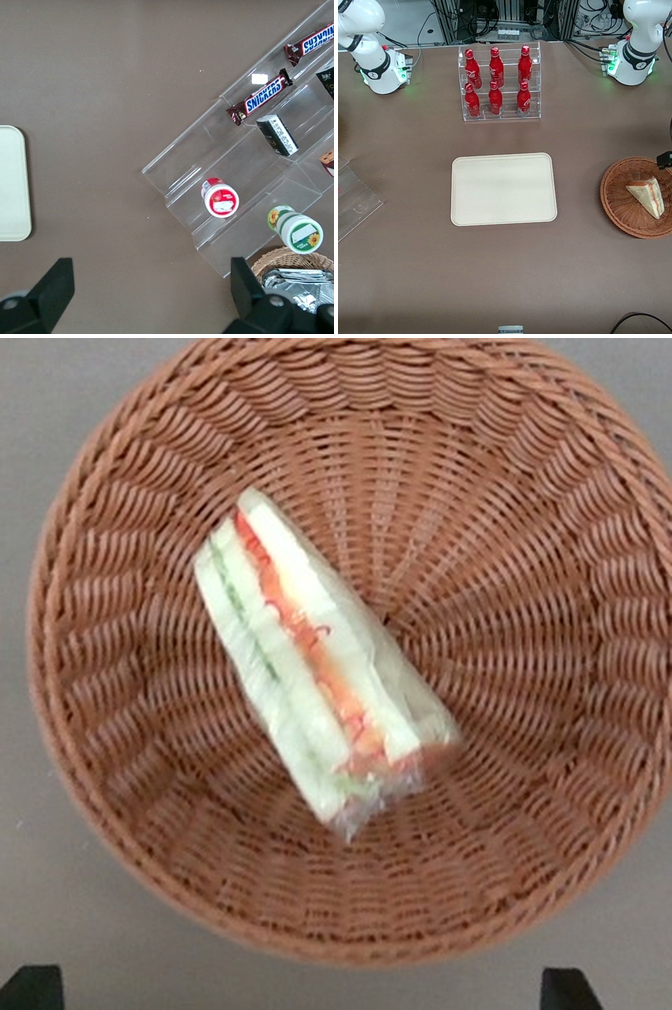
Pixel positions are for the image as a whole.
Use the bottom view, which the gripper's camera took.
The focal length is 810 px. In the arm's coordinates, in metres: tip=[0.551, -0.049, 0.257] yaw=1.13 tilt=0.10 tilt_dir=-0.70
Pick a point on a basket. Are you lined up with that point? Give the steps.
Basket: pixel (572, 543)
Going straight down, the gripper lands at: (340, 778)
Gap right in the image ≈ 0.103 m
Gap up in the image ≈ 0.075 m
Image right, in the arm's axes = (cos(yaw), sin(yaw)) = (cos(1.13), sin(1.13)) = (0.427, 0.904)
Image up, in the arm's axes = (-sin(yaw), cos(yaw)) = (-0.904, 0.427)
Move = gap right · image right + gap up · image up = 0.103 · (0.427, 0.904) + 0.075 · (-0.904, 0.427) = (-0.024, 0.125) m
New position = tip + move = (0.551, -0.049) + (-0.024, 0.125) = (0.527, 0.076) m
Distance to move = √((-0.024)² + 0.125²) = 0.127 m
Lined up (within 0.02 m)? 0.127 ≥ 0.02, so no
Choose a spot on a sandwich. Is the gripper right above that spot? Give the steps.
Sandwich: pixel (318, 666)
Going straight down, the gripper lands at: (340, 778)
Gap right in the image ≈ -0.009 m
Gap up in the image ≈ 0.035 m
Image right, in the arm's axes = (cos(yaw), sin(yaw)) = (cos(1.13), sin(1.13)) = (0.427, 0.904)
Image up, in the arm's axes = (-sin(yaw), cos(yaw)) = (-0.904, 0.427)
Move = gap right · image right + gap up · image up = -0.009 · (0.427, 0.904) + 0.035 · (-0.904, 0.427) = (-0.035, 0.007) m
New position = tip + move = (0.551, -0.049) + (-0.035, 0.007) = (0.516, -0.042) m
Distance to move = √((-0.035)² + 0.007²) = 0.036 m
Lined up (within 0.02 m)? 0.036 ≥ 0.02, so no
